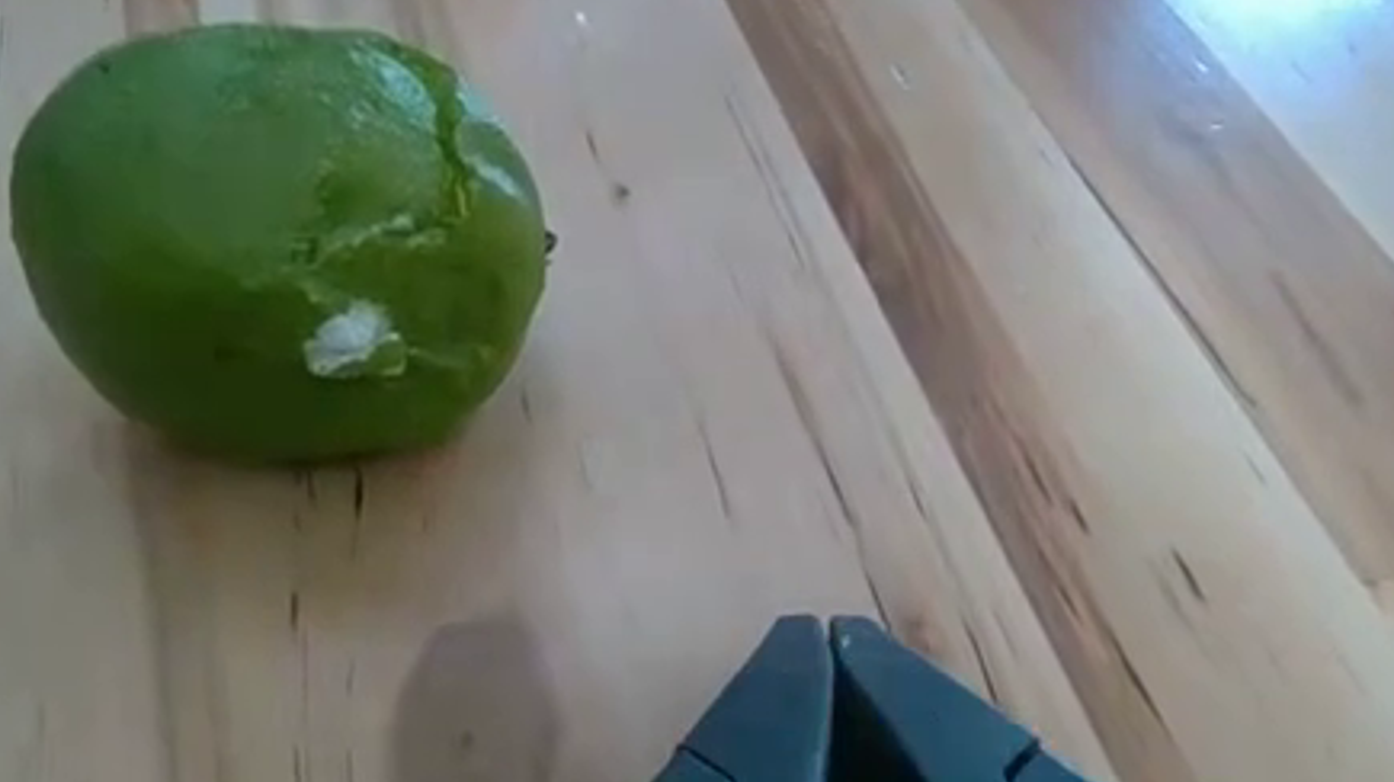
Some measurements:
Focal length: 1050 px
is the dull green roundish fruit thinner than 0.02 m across no
